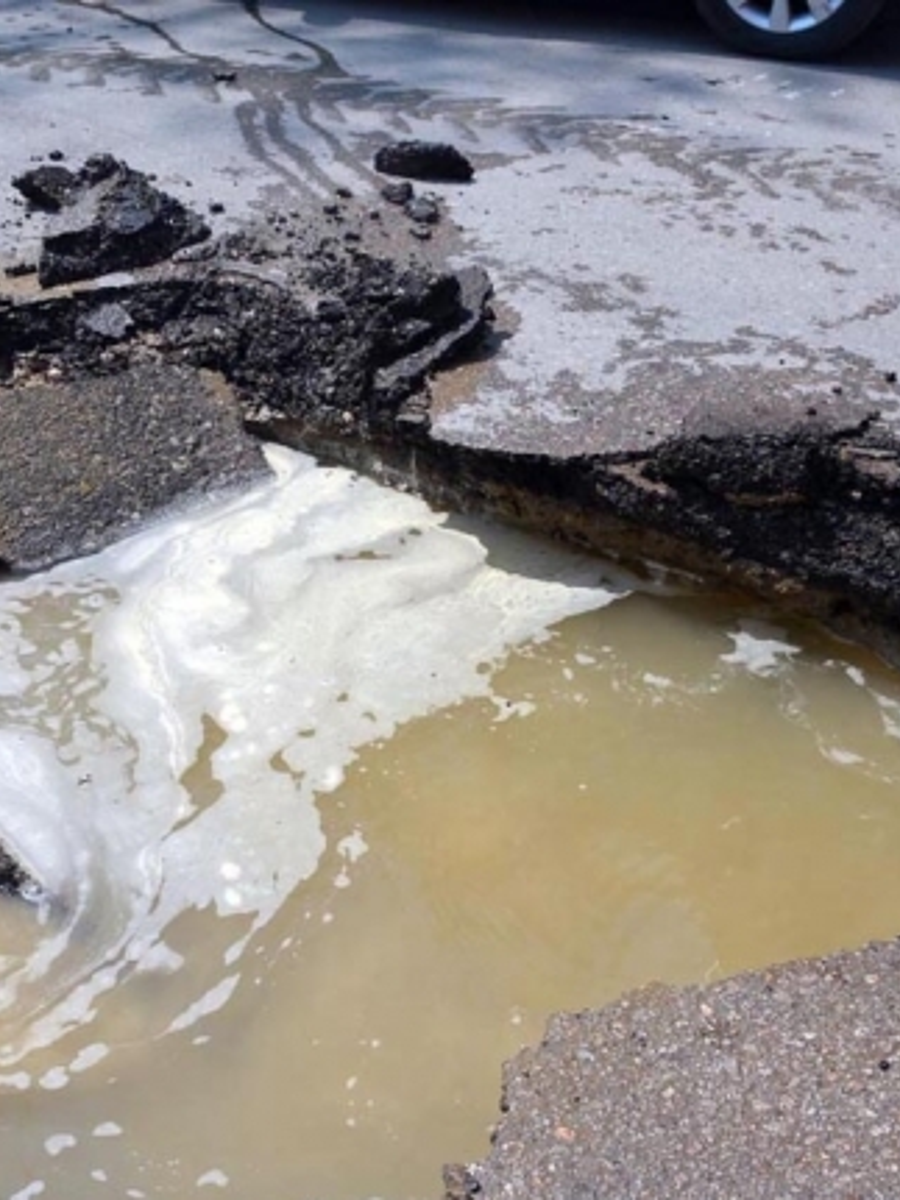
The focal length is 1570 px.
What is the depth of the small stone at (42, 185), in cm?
499.2
